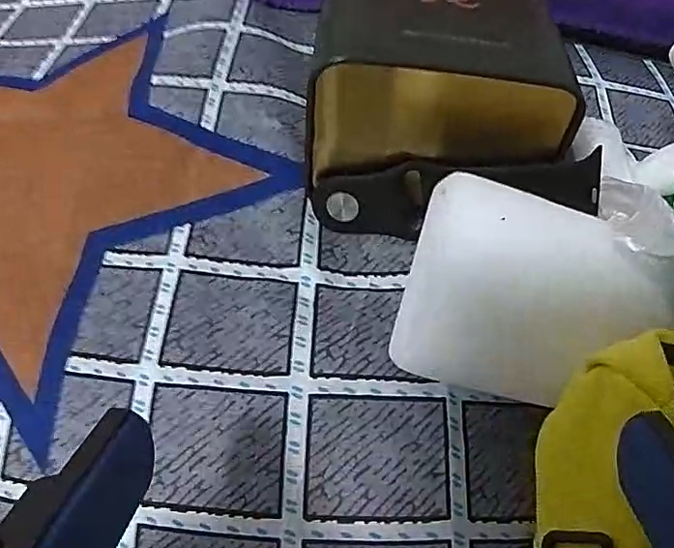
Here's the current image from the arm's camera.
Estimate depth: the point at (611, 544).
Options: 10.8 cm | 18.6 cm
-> 10.8 cm
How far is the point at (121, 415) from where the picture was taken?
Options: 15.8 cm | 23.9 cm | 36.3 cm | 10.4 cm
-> 10.4 cm
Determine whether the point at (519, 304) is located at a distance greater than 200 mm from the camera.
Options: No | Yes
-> No
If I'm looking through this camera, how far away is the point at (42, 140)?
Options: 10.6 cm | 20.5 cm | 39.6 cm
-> 20.5 cm
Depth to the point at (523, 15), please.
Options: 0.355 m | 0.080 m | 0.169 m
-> 0.169 m
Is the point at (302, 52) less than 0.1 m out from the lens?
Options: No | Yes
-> No
